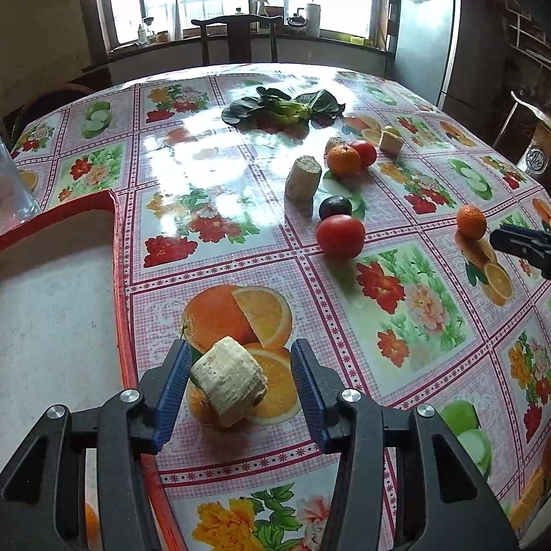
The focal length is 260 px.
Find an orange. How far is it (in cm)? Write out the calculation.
Location: (263, 307)
Edge pixels: (248, 323), (286, 301)
Apparent size = sqrt((286 - 248)^2 + (323 - 301)^2) = 44 px
Actual size ≈ 2.7 cm
Distance from the camera = focal length * actual size / apparent size = 260 * 2.7 / 44 = 16.0 cm
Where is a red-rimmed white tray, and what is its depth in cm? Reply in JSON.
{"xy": [35, 333], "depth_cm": 14.8}
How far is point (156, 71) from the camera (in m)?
1.05
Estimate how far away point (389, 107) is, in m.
0.33
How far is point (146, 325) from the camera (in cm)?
15.4
